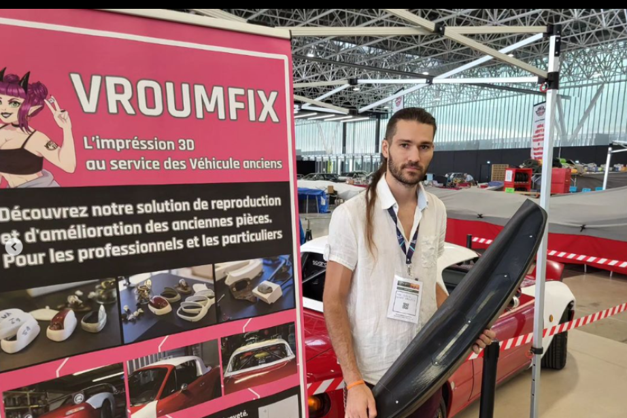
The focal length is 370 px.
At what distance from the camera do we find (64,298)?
1003mm

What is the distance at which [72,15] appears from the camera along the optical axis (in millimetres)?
977

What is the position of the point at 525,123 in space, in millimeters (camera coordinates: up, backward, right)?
(6530, -28531, 16142)

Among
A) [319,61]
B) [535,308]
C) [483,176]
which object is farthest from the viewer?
[483,176]

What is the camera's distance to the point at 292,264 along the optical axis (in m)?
1.39

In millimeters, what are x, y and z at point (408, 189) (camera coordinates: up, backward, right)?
(86, -1640, 415)

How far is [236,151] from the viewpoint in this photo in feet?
4.11

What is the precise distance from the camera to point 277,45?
1.31 metres

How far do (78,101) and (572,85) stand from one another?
33.1 metres

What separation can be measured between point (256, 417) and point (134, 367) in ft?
1.60

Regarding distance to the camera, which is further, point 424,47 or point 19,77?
point 424,47

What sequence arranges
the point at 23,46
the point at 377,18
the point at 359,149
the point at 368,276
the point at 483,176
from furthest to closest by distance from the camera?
the point at 359,149
the point at 483,176
the point at 377,18
the point at 368,276
the point at 23,46

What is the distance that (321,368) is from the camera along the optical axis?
202 cm

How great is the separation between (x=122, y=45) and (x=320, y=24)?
19590mm

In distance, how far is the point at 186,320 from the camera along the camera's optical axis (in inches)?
46.6

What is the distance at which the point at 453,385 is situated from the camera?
7.98ft

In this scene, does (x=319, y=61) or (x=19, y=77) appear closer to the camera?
(x=19, y=77)

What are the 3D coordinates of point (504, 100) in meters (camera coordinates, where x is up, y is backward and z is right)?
(8.62, -29.86, 15.27)

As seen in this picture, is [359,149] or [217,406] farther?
[359,149]

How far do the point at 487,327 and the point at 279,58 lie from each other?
117 cm

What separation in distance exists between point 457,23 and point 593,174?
9.69 meters

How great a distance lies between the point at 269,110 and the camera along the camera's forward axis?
131 cm

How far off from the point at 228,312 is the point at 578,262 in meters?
8.24
